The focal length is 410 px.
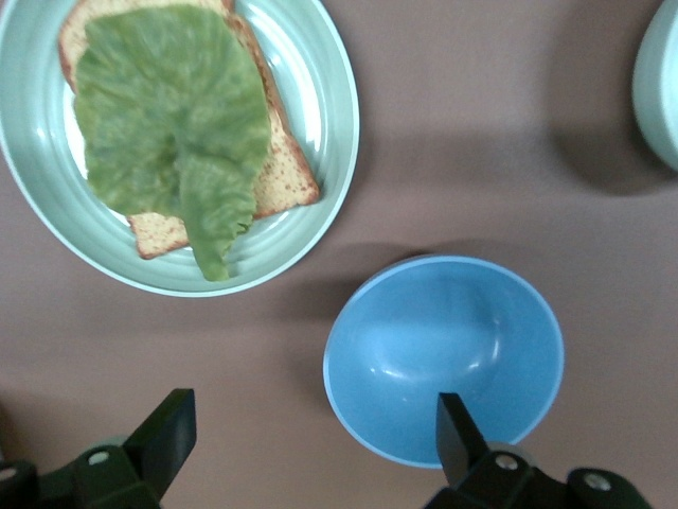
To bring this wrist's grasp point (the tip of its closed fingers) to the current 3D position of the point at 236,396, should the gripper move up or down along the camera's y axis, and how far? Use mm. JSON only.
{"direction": "down", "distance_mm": 39}

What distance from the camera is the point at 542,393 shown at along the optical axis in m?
0.239

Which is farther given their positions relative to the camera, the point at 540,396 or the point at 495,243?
the point at 495,243

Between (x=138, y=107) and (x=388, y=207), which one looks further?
(x=388, y=207)

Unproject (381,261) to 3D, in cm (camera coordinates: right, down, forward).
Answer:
(2.6, 0.2, 27.3)

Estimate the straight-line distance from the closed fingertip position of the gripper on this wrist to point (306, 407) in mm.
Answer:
149

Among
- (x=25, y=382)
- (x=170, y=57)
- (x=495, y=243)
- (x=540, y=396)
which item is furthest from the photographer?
(x=25, y=382)

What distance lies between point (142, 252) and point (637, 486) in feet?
1.323

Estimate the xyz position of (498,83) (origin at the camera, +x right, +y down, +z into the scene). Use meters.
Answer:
(0.092, -0.104, 0.241)

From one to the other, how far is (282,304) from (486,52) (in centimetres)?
20.1

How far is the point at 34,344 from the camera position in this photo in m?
0.291

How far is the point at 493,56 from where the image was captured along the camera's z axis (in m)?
0.237

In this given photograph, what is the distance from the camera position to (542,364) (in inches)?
9.43

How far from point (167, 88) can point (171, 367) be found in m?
0.189

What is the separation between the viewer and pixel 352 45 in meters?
0.235

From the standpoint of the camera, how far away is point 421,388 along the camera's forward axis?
0.931ft

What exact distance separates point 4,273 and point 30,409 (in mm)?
108

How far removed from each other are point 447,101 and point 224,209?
0.145 meters

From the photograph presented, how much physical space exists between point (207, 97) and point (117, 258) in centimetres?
11.5

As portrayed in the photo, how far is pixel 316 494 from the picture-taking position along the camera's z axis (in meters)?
0.326

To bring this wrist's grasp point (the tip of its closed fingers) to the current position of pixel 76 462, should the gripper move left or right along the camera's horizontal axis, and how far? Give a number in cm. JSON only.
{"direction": "left", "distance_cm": 5.8}

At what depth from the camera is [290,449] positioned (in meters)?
0.314

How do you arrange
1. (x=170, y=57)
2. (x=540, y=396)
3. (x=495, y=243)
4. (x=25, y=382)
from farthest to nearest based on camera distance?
(x=25, y=382) > (x=495, y=243) > (x=540, y=396) > (x=170, y=57)

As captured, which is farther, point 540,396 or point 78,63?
point 540,396

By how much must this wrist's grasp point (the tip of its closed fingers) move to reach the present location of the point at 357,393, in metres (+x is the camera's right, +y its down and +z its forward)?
(0.020, 0.024, 0.097)

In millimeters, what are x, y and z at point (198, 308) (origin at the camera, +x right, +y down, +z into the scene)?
(-99, 34, 282)

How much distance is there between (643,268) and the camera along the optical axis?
272 millimetres
